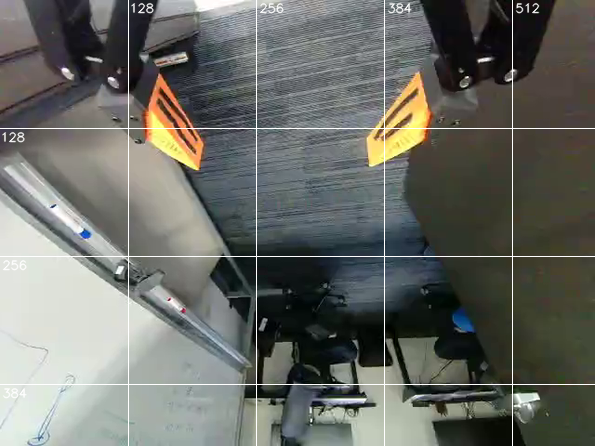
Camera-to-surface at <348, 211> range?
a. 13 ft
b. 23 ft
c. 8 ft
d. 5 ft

d. 5 ft

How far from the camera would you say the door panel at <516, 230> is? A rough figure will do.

2 ft

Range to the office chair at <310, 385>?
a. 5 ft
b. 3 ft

a. 5 ft

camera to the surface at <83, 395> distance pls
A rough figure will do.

2 ft

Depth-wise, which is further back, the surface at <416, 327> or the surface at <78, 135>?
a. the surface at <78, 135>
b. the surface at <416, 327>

b. the surface at <416, 327>

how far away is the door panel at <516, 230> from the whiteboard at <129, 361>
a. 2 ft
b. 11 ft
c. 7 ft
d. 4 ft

d. 4 ft

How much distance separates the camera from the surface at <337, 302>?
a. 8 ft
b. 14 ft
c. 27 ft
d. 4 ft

a. 8 ft

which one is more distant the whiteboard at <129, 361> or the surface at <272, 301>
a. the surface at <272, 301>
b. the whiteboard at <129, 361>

a. the surface at <272, 301>

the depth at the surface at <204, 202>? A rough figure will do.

5 ft

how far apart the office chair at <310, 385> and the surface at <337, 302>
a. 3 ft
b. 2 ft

a. 3 ft

